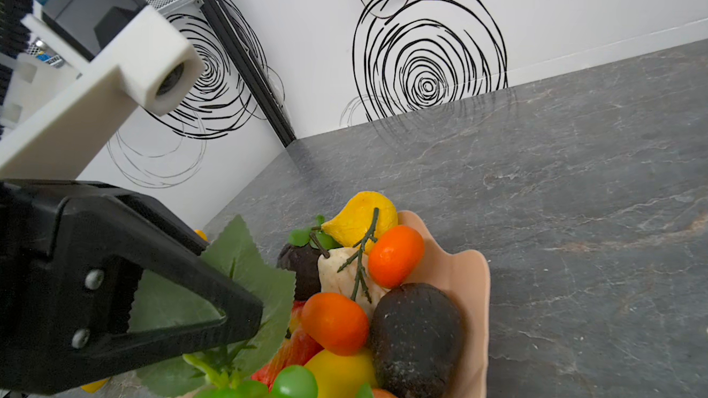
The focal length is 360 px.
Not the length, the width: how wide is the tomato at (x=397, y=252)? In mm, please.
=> Measured across, the tomato at (x=397, y=252) comes to 28 millimetres.
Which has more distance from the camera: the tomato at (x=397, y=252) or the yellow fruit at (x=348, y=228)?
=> In terms of distance to the camera, between the yellow fruit at (x=348, y=228) and the tomato at (x=397, y=252) the larger belongs to the yellow fruit.
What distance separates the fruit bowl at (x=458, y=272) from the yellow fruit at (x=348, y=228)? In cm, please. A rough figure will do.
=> The actual distance between the fruit bowl at (x=458, y=272) and the yellow fruit at (x=348, y=228) is close to 9 centimetres.
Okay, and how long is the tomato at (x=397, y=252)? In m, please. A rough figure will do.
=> Judging from the image, the tomato at (x=397, y=252) is about 0.04 metres long.
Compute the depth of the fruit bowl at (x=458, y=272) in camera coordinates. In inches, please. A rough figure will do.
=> The z-distance from the camera to the fruit bowl at (x=458, y=272) is 10 inches.
